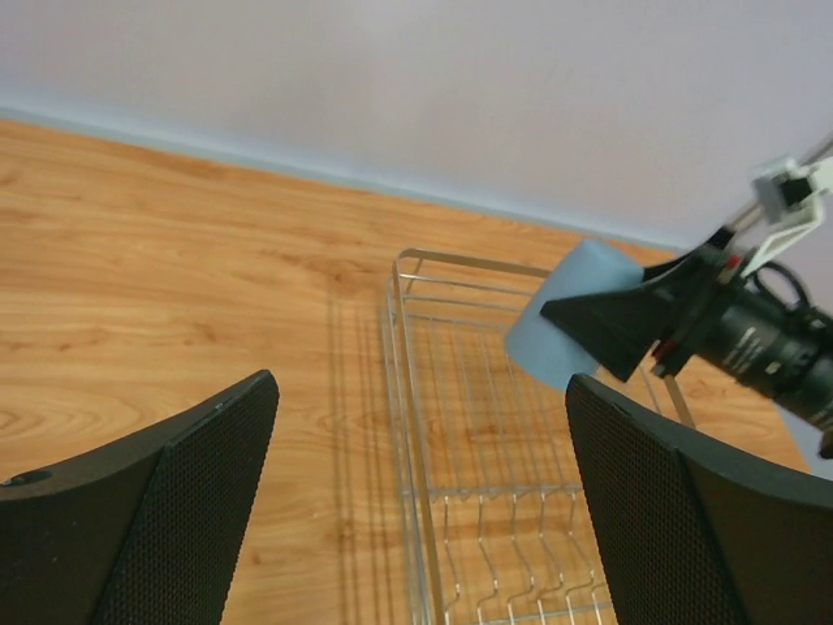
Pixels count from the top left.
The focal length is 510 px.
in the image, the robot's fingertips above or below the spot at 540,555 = above
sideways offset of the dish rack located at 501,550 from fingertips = right 73 mm
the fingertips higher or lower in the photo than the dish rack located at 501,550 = higher
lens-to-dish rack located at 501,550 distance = 476 mm
